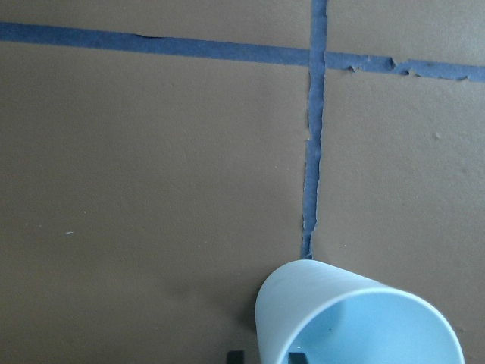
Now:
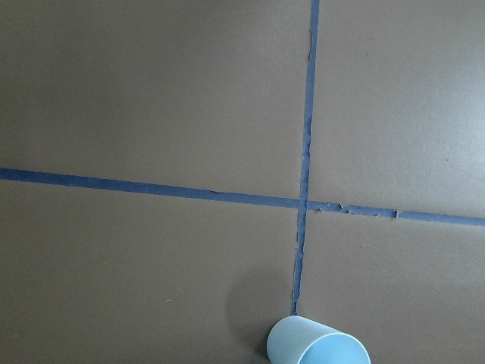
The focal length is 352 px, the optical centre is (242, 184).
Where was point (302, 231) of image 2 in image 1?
[318, 109]
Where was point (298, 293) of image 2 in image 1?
[314, 221]
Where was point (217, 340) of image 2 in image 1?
[166, 300]
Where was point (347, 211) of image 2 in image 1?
[406, 72]
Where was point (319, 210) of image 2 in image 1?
[350, 69]
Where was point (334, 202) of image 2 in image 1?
[380, 54]
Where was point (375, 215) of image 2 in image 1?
[461, 79]
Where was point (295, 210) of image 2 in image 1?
[303, 69]
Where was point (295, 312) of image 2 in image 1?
[308, 254]
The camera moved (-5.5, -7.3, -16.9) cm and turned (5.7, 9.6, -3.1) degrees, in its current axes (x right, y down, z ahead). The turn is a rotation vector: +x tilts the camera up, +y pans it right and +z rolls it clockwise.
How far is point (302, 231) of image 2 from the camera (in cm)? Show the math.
Match in image 1: (318, 109)
Lens distortion: small
With the camera's turn undone = (318, 109) rotated by (-5.7, -9.6, 3.1) degrees = (260, 149)
Shift in y = 149 − 231 = -82 px
Pixels from centre = 149 − 184 = -35 px
Depth = (focal length × move down − pixels from centre × move ahead) / shift = (352 × (-7.3) − (-35) × (-16.9)) / (-82) = (-2569.6 − 591.5) / (-82) = -3161.1 / (-82) = 38.5 cm
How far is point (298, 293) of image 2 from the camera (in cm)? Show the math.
Match in image 1: (314, 221)
Lens distortion: small
With the camera's turn undone = (314, 221) rotated by (-5.7, -9.6, 3.1) degrees = (252, 258)
Shift in x = 252 − 298 = -46 px
Pixels from centre = 252 − 242 = 10 px
Depth = (focal length × move right − pixels from centre × move ahead) / shift = (352 × (-5.5) − 10 × (-16.9)) / (-46) = (-1936 − (-169)) / (-46) = -1767 / (-46) = 38.4 cm
